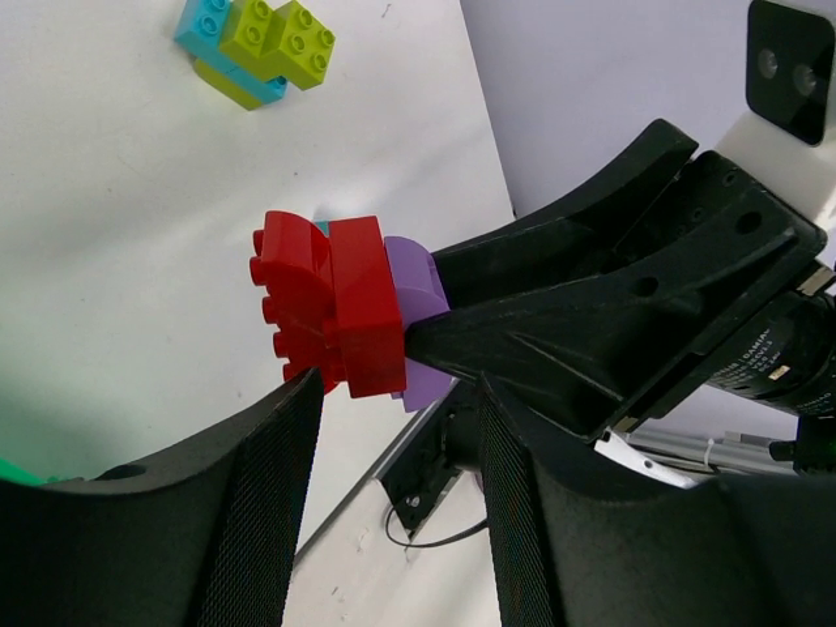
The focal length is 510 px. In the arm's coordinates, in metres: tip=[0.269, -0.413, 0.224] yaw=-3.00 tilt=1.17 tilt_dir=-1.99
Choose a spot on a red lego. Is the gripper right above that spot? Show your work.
Red lego: at (332, 301)
Where the gripper would land: (352, 373)
Gap right in the picture ≈ -0.006 m
Gap up in the picture ≈ 0.022 m
Picture right, in the arm's axes = (cos(yaw), sin(yaw)) = (cos(-3.00), sin(-3.00)) = (-0.990, -0.141)
Picture up, in the arm's axes = (-sin(yaw), cos(yaw)) = (0.141, -0.990)
Move = gap right · picture right + gap up · picture up = -0.006 · (-0.990, -0.141) + 0.022 · (0.141, -0.990) = (0.009, -0.021) m
Goal = tip + move = (0.269, -0.413) + (0.009, -0.021) = (0.278, -0.434) m
Distance to move = √(0.009² + (-0.021)²) = 0.023 m
Lined up (within 0.02 m)? 0.023 ≥ 0.02, so no
